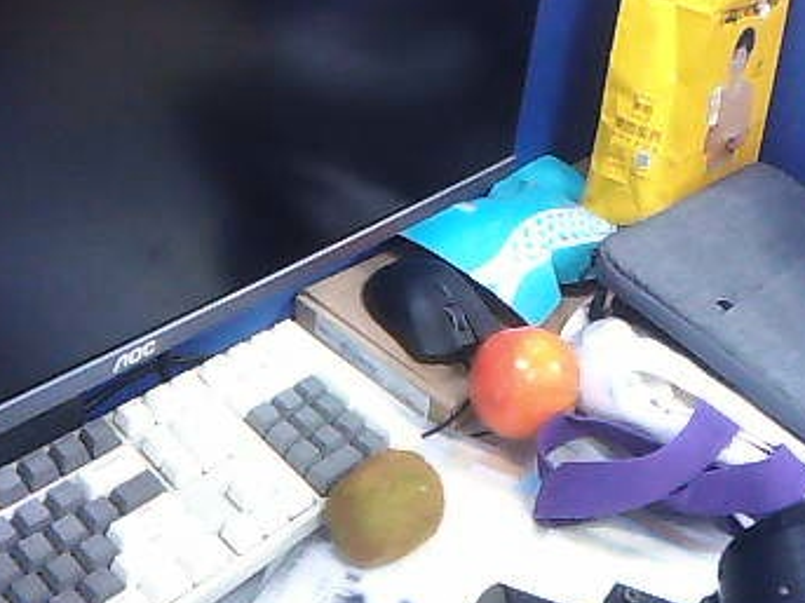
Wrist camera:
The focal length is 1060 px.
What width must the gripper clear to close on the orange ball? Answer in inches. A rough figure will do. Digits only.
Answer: 3
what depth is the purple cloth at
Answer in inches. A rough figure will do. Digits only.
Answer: 26
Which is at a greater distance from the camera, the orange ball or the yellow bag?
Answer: yellow bag
